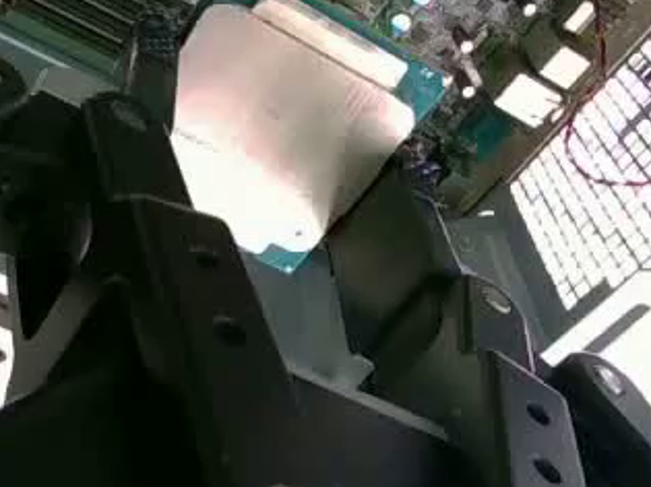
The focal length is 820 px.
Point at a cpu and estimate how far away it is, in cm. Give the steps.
Location: (286, 131)
Edge pixels: (177, 57), (373, 180)
Apparent span = sqrt((373 - 177)**2 + (180 - 57)**2) = 231 px
Real span ~ 4.3 cm
Depth = focal length * real span / apparent span = 820 * 4.3 / 231 = 15.3 cm
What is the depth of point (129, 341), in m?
0.080
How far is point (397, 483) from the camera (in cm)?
8.0
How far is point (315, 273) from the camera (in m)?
0.331
